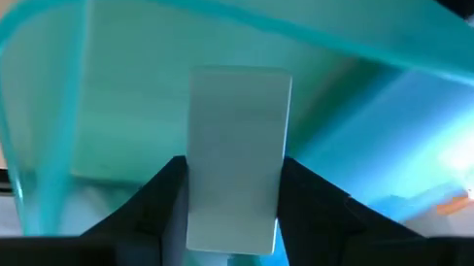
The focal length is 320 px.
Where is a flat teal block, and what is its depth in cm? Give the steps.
Position in the image: (239, 150)
Opposite edges: (233, 253), (241, 67)
Apparent size = √((241 - 233)² + (253 - 67)²) = 186 px
True size ≈ 5.6 cm
Depth = focal length × true size / apparent size = 320 × 5.6 / 186 = 9.6 cm
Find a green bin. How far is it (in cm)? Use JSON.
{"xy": [87, 86], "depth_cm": 14.1}
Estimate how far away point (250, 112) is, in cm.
8.6
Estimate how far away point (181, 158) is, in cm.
9.6
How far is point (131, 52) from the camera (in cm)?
12.8
